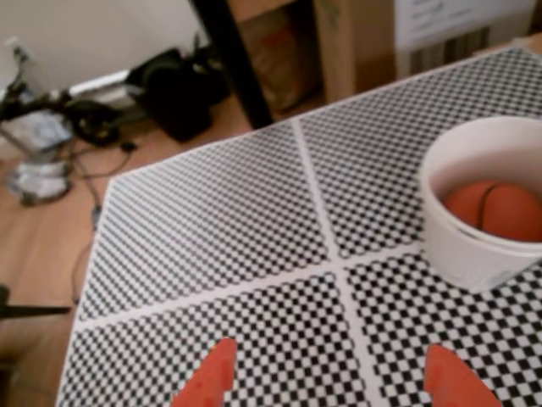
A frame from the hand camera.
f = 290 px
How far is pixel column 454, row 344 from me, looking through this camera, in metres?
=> roughly 0.21 m
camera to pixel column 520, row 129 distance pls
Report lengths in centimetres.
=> roughly 17 cm
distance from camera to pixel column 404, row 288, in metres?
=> roughly 0.24 m
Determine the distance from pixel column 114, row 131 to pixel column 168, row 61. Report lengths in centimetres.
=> roughly 50 cm
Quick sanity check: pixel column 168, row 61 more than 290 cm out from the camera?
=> no
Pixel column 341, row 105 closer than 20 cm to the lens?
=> no
